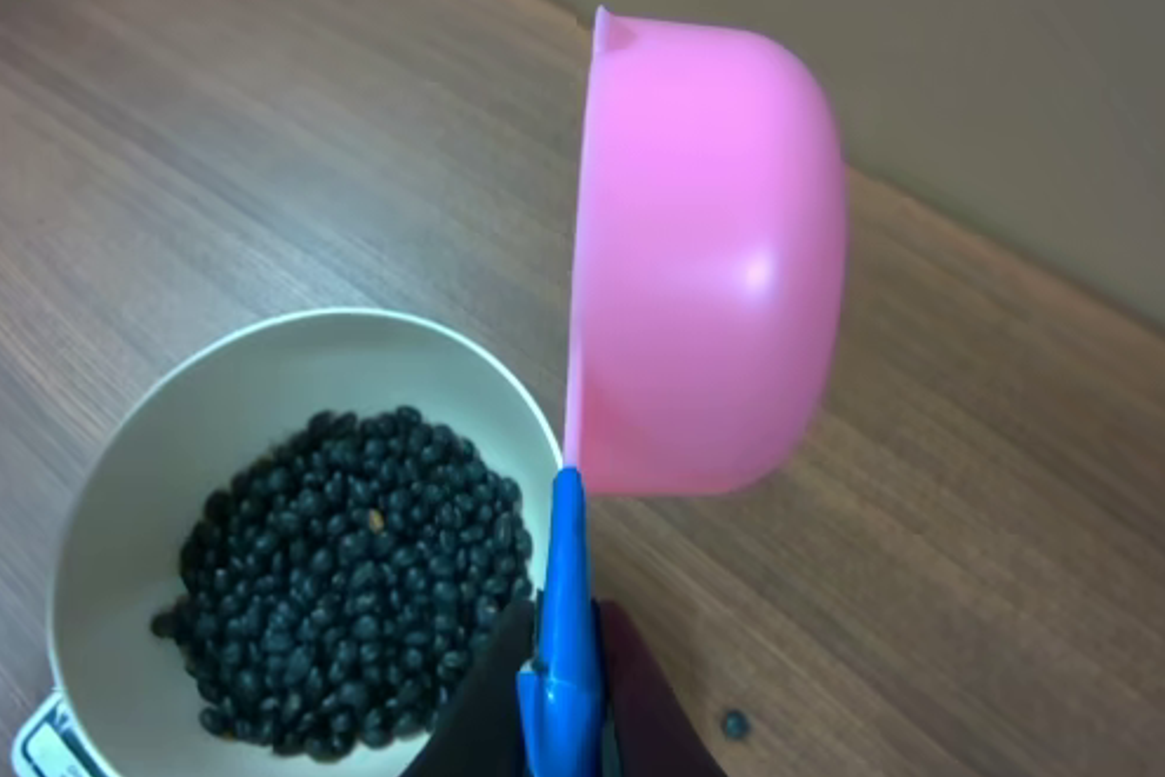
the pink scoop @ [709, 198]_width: 4 cm
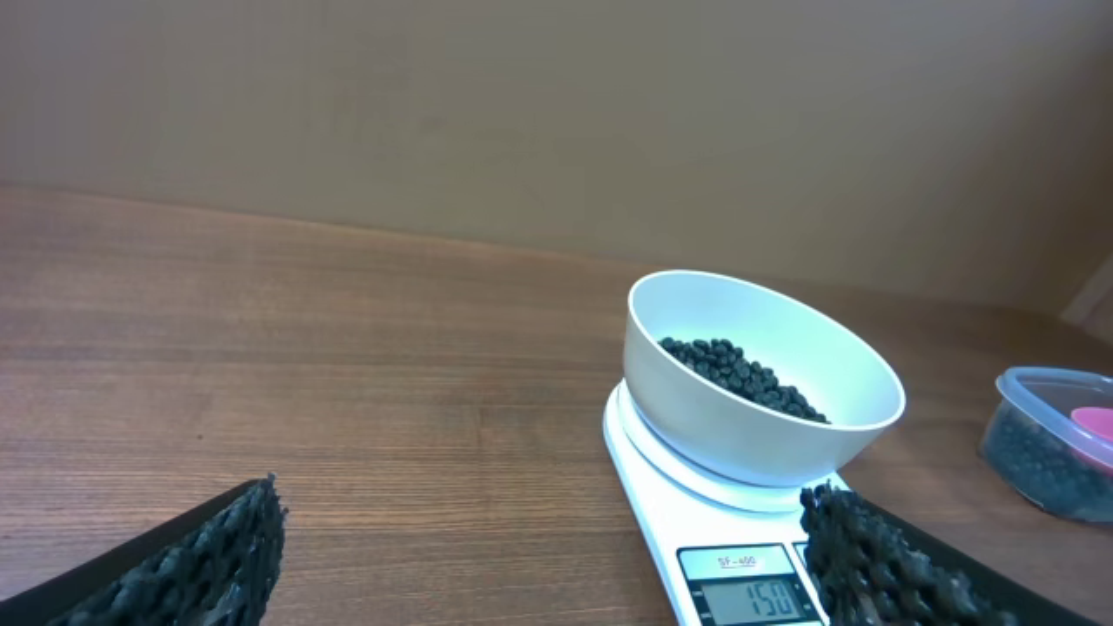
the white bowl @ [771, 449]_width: 14 cm
